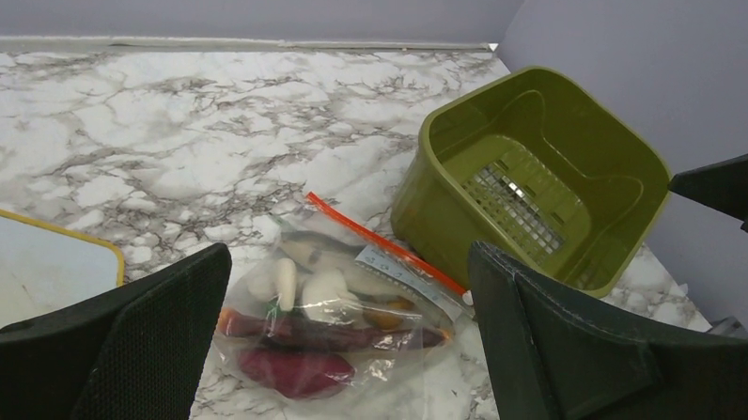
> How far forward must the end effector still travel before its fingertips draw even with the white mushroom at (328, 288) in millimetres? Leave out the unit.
120
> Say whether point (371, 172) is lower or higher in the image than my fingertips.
Higher
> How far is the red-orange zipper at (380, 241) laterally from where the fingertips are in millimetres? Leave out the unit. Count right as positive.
24
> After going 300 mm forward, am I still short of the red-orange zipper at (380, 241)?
Nope
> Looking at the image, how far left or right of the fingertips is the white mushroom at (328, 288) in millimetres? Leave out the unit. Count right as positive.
-34
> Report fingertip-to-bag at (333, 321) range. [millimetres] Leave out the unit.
276
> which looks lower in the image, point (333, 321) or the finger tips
Point (333, 321)
